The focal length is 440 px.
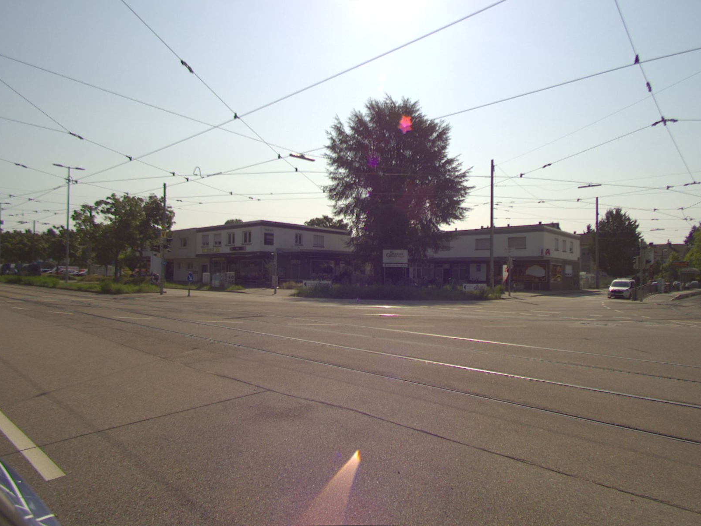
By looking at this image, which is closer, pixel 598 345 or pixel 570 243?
pixel 598 345

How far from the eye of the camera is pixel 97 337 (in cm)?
945

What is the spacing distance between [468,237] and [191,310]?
140 ft

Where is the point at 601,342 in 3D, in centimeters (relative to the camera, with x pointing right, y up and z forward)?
(557, -173, 963)

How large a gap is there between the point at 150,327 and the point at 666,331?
13721 millimetres

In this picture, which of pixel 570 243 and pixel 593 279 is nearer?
pixel 570 243

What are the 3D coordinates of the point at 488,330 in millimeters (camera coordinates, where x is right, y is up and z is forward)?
(3697, -1761, 11636)

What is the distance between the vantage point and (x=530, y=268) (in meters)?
50.5

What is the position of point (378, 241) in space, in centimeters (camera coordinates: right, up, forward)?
(282, 205, 4364)

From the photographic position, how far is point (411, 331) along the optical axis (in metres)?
11.3

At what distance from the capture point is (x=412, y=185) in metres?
41.1

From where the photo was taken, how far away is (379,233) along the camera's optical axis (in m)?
40.2

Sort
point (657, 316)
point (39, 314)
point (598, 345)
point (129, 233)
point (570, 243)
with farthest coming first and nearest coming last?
point (570, 243), point (129, 233), point (657, 316), point (39, 314), point (598, 345)

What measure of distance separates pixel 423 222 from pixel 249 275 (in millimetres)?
21583

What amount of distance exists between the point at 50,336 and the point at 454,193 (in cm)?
3348

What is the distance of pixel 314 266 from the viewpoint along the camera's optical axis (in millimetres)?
52622

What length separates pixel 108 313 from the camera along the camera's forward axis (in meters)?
15.3

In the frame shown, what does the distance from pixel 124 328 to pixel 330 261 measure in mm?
43457

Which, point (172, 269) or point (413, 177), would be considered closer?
point (413, 177)

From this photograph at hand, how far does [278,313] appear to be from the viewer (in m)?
15.9

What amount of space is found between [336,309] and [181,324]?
737 cm

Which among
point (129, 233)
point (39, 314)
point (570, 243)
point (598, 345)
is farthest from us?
point (570, 243)

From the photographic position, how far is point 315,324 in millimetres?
12558
